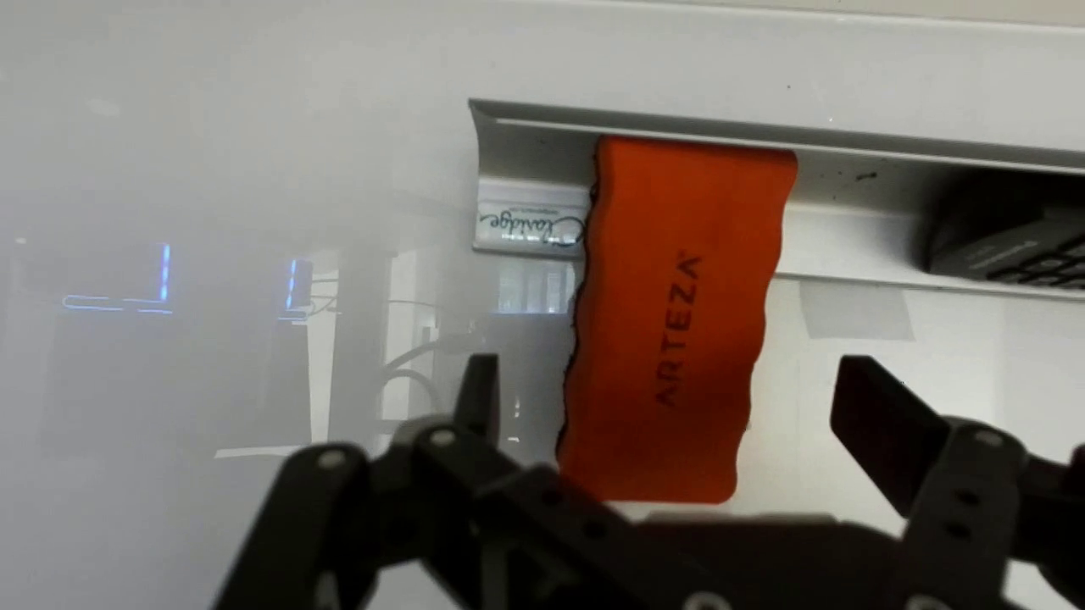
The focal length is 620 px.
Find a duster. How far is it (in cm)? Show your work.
Position in the image: (678, 314)
Opposite edges: (644, 501), (698, 145)
Apparent size = √((698 − 644)² + (501 − 145)²) = 360 px
Physical size ≈ 10.6 cm
Depth = focal length × physical size ÷ apparent size = 620 × 10.6 ÷ 360 = 18.3 cm
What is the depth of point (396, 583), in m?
0.235
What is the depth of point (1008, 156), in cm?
17.1
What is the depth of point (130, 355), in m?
0.233
